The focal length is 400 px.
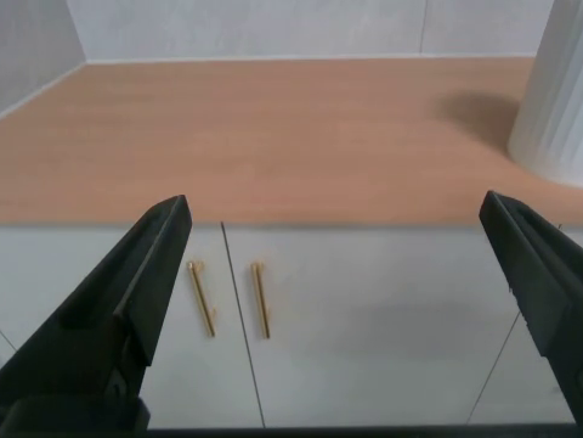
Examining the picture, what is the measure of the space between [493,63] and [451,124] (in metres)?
0.37

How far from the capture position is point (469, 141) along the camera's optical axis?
1.839ft

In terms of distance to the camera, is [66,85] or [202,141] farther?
[66,85]

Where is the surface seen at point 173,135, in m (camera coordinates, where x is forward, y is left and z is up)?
(0.614, 0.180, 0.127)

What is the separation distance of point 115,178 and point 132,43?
0.57 metres

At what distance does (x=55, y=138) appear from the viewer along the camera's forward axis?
62.8 cm

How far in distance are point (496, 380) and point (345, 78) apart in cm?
64.0

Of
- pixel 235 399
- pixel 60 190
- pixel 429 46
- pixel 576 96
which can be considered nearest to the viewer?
pixel 576 96

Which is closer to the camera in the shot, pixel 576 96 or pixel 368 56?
pixel 576 96

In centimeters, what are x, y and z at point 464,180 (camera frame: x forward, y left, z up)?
(47.8, -21.4, 4.7)

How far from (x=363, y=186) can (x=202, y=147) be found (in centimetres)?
24.6

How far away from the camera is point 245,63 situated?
0.92 metres

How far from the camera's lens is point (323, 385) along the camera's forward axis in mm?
702

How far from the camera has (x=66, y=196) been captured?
1.605 feet

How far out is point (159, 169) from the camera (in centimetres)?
52.9

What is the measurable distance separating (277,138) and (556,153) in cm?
36.4

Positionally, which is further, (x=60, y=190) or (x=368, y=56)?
(x=368, y=56)

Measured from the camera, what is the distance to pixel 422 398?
72.7cm

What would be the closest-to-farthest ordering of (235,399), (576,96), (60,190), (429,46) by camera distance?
1. (576,96)
2. (60,190)
3. (235,399)
4. (429,46)

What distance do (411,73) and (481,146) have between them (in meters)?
0.34

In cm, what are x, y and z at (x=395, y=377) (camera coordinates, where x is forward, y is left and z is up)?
(67.9, -18.2, -27.8)

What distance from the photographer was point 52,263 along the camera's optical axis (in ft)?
1.66

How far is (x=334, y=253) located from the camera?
1.565ft
